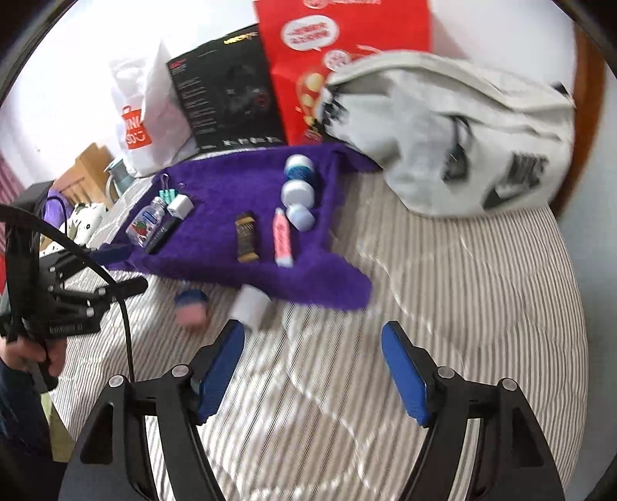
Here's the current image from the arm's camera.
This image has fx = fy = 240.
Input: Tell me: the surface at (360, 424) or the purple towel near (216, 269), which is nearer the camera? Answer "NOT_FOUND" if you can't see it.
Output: Going with the surface at (360, 424).
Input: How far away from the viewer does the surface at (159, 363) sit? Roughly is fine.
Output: Its depth is about 19cm.
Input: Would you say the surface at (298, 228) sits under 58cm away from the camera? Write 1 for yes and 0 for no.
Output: 1
